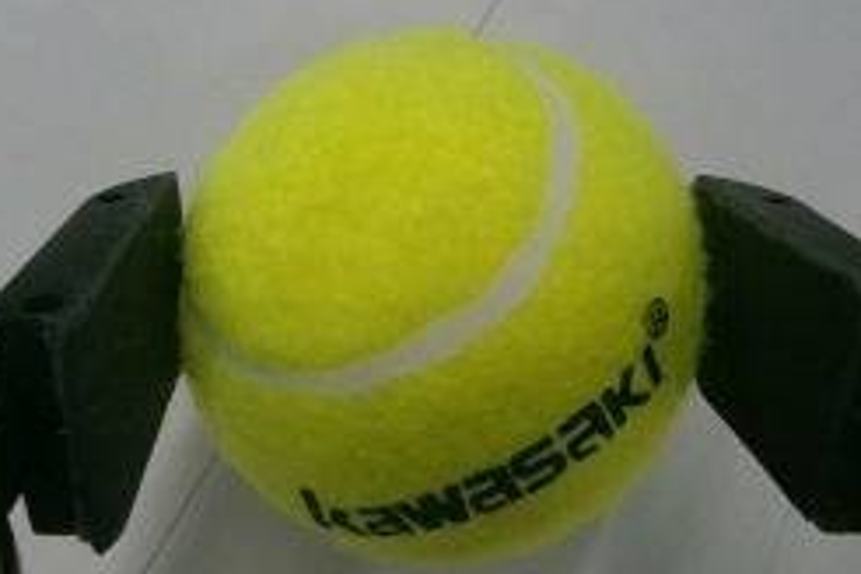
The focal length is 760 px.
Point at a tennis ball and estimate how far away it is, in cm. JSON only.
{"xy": [442, 302], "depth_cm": 6.3}
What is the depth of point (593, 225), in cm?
6.6
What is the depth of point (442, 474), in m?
0.07
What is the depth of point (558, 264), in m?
0.06
